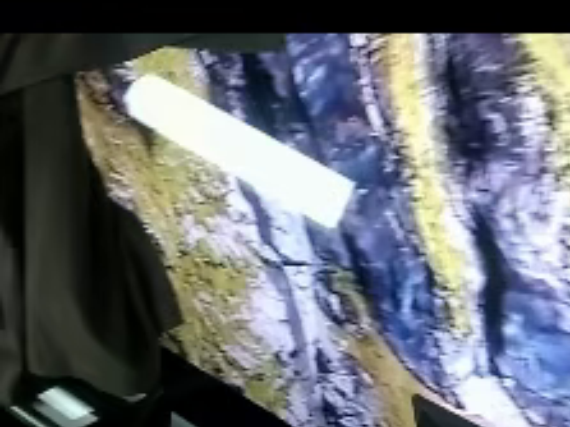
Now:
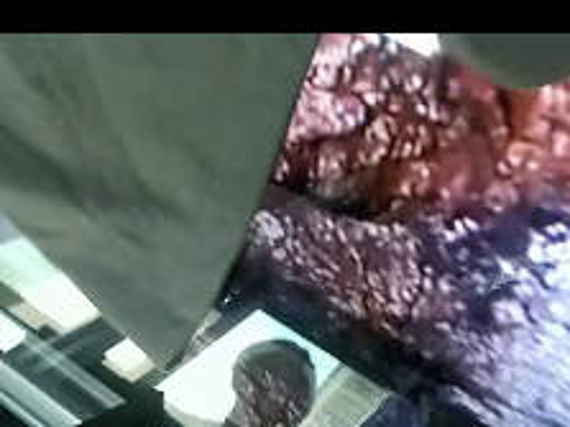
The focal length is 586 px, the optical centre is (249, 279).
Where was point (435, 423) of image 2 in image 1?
on the gripper
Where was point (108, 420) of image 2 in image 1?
on the gripper
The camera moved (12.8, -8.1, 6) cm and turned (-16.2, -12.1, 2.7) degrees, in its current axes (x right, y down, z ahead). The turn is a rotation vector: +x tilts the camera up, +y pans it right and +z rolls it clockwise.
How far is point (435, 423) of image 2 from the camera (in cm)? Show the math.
In image 1: it moves with the camera, so can't triangulate
Estimated depth ≈ 15.0 cm
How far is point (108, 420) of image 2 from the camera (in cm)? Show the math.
In image 1: it moves with the camera, so can't triangulate
Estimated depth ≈ 13.7 cm
